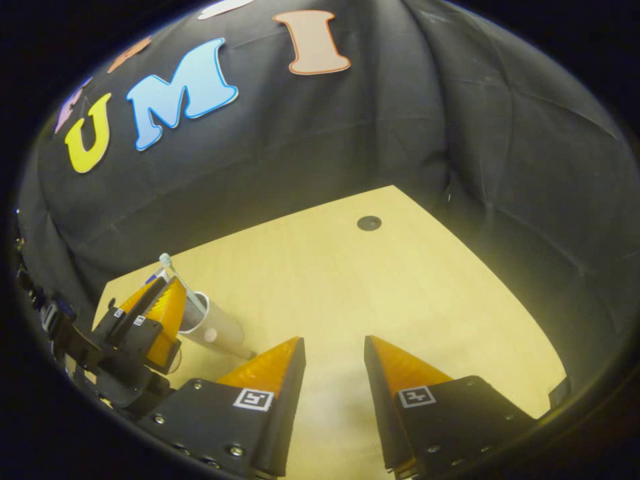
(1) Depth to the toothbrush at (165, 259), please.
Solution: 23.7 centimetres
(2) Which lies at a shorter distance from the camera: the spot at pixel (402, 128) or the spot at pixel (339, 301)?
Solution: the spot at pixel (339, 301)
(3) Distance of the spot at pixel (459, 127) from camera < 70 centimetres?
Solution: yep
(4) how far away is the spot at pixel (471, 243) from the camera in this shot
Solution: 46.8 centimetres
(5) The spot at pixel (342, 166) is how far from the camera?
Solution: 52.8 centimetres
